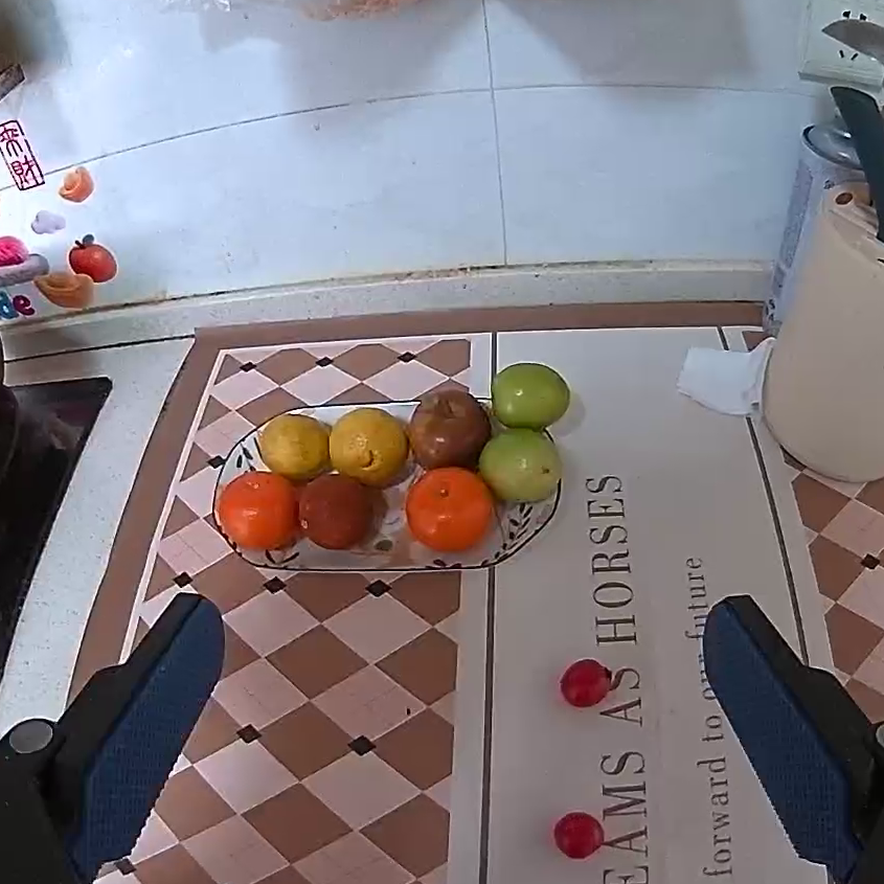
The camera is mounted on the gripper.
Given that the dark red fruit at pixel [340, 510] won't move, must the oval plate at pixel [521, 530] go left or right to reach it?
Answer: left
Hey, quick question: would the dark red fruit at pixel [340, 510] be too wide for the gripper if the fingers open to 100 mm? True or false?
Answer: false
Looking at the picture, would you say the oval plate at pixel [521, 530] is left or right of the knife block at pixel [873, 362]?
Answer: left
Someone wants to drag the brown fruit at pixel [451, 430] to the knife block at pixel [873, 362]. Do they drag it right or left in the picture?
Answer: right
